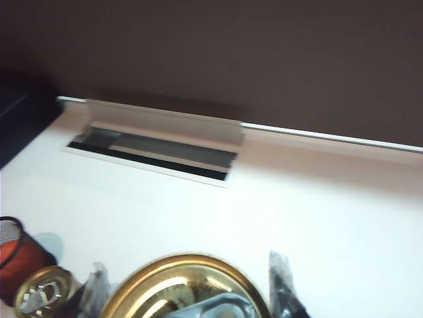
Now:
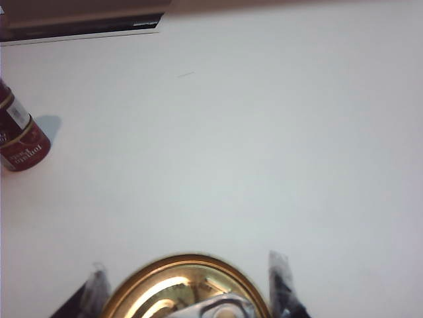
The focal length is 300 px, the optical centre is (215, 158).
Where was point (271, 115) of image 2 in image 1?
out of view
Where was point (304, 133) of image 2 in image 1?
out of view
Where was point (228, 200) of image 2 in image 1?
out of view
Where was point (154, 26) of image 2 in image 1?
[224, 177]
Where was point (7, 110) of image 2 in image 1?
out of view
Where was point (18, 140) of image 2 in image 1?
out of view
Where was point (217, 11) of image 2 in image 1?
[286, 173]
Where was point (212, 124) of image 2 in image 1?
out of view
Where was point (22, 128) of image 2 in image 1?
out of view
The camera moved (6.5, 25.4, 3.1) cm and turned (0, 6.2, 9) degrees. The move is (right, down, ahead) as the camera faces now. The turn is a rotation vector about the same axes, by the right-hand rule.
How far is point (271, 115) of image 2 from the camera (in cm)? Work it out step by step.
Match in image 1: out of view, so can't triangulate
Depth ≈ 31.1 cm
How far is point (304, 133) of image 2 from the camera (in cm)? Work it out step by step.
Match in image 1: out of view, so can't triangulate
Depth ≈ 28.6 cm
